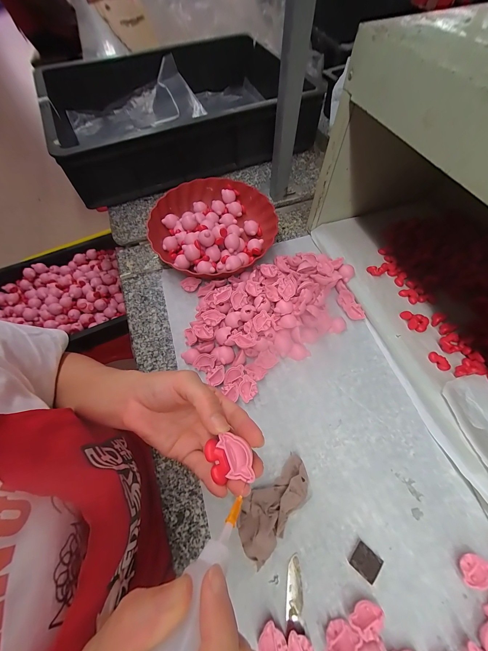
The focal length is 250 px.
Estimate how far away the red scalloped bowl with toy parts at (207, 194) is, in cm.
50.0
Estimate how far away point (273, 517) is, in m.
0.294
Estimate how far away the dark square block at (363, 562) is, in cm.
28.8
